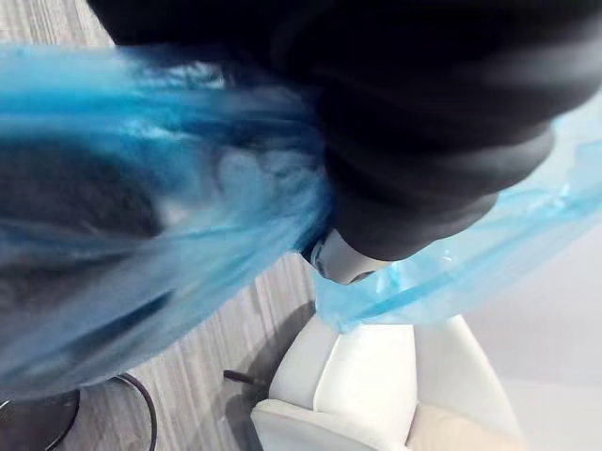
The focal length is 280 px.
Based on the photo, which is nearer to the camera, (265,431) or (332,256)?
(332,256)

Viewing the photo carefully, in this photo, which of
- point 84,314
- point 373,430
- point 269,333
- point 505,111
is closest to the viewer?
point 505,111

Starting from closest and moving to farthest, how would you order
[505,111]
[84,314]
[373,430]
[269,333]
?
[505,111] → [84,314] → [373,430] → [269,333]

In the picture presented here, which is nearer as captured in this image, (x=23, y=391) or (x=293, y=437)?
(x=23, y=391)

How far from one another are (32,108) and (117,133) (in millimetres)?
13

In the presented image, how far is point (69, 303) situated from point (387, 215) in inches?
3.12

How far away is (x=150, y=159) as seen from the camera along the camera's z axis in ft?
0.205

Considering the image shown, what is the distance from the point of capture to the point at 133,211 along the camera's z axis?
0.062 m

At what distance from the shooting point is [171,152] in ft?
0.210

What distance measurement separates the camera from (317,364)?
749 mm

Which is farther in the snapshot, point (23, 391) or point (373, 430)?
point (373, 430)

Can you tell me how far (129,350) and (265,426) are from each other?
810 mm

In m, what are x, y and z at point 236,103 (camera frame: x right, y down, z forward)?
(-0.016, -0.030, 0.065)

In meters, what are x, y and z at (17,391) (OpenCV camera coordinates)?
(-0.075, 0.041, 0.071)

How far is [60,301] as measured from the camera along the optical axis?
64mm

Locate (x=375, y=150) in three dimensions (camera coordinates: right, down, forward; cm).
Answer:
(1.5, -1.8, 6.1)

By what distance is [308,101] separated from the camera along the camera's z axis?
0.216ft

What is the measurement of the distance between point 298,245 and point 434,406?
106.1cm

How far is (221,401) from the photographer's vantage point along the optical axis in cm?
78.6

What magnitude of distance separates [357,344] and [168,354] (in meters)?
0.472

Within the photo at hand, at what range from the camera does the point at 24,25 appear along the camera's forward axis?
0.491 meters

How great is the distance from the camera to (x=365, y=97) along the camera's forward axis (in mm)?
54

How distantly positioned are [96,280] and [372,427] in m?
0.676
